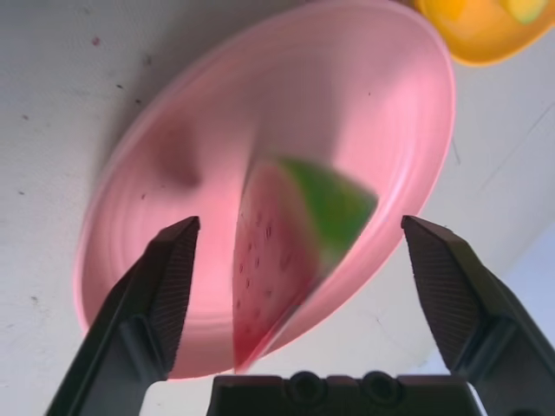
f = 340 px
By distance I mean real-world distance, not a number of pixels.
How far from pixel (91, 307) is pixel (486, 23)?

0.202 m

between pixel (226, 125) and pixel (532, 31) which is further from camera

Pixel (532, 31)

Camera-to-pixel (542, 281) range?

0.478 m

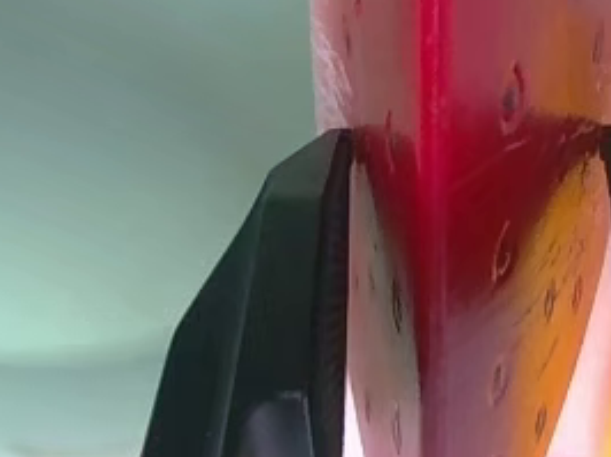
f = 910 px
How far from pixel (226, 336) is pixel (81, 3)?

0.096 m

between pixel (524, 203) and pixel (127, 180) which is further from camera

Pixel (127, 180)

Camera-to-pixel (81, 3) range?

0.163 m

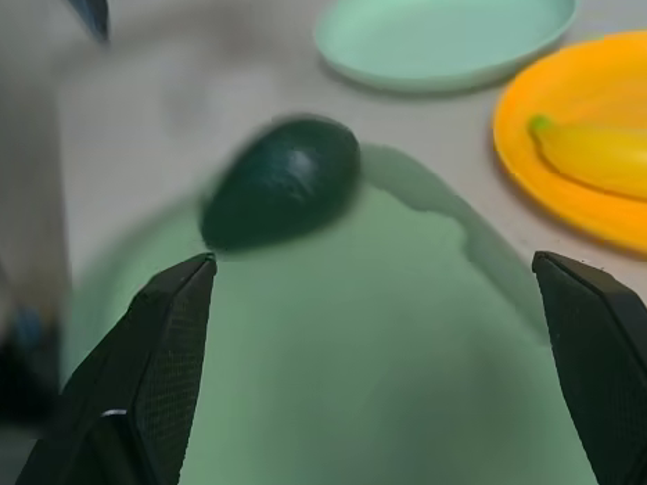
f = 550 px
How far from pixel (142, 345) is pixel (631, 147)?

0.245 m

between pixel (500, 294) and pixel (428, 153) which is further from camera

Pixel (428, 153)

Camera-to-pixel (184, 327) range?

0.105 m

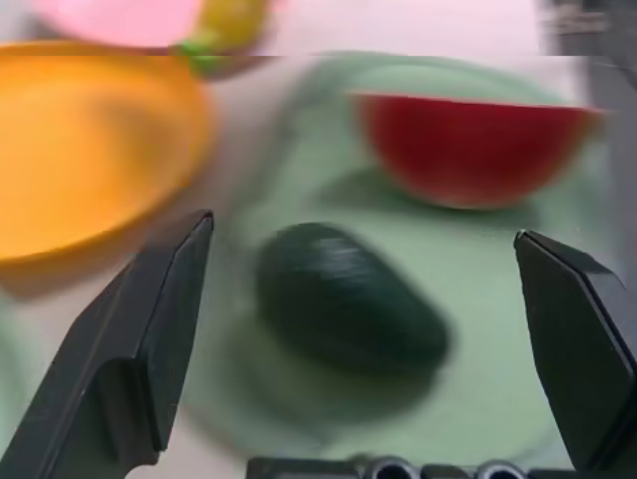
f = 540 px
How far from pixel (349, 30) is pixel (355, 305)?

0.321 m

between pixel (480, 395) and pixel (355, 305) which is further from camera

Pixel (480, 395)

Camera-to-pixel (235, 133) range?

0.353 m

